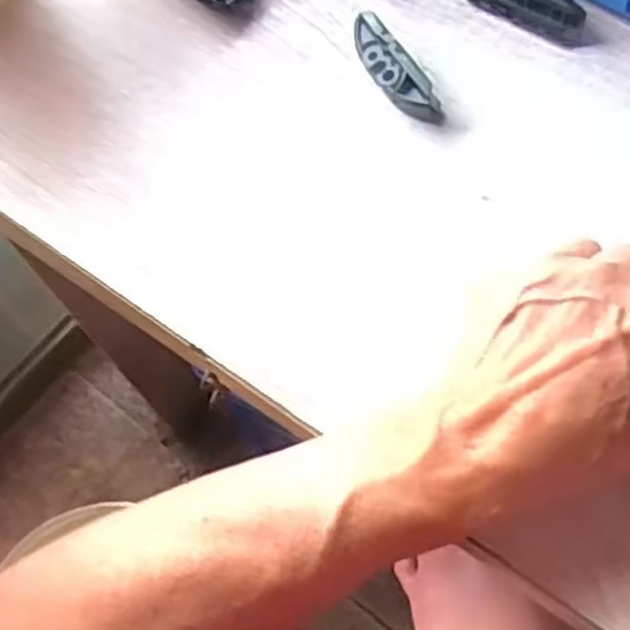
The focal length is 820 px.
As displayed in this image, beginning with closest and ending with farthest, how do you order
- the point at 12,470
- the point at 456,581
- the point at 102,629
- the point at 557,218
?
the point at 102,629 → the point at 557,218 → the point at 456,581 → the point at 12,470

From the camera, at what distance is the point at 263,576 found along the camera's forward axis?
11.63 inches

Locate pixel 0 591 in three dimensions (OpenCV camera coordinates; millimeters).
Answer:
(-113, 99, 296)

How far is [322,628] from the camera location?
41.92 inches

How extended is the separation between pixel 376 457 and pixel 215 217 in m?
0.173

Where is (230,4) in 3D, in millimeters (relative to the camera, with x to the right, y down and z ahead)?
(-47, -175, 476)

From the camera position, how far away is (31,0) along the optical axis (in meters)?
0.509

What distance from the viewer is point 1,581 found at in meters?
0.300

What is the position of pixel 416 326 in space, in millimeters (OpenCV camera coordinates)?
(47, 5, 381)

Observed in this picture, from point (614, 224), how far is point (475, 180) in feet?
0.235

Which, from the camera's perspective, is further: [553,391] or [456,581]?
[456,581]

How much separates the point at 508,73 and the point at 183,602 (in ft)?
1.029

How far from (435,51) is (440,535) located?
275 millimetres

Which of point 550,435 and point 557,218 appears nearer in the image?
point 550,435

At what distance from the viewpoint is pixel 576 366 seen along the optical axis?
0.299 metres

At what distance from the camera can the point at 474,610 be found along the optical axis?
50.6 cm

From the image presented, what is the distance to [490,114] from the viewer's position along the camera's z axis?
431 mm

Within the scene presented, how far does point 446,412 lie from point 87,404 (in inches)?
39.56

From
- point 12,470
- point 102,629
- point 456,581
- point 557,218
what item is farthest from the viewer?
point 12,470

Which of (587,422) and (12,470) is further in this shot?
(12,470)

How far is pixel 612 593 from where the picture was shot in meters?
0.322

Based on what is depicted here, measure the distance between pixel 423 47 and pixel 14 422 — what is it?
3.173 feet

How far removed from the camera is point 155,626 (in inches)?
11.36
